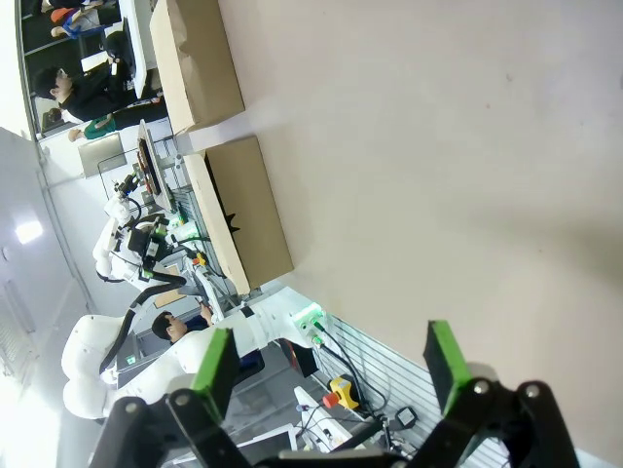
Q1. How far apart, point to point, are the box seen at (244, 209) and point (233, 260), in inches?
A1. 3.5

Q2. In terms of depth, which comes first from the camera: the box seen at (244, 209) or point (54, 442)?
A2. box seen at (244, 209)

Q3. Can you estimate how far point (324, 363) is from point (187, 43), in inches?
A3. 37.9

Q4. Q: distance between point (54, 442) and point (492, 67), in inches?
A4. 132.5

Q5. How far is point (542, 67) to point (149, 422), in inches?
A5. 9.8

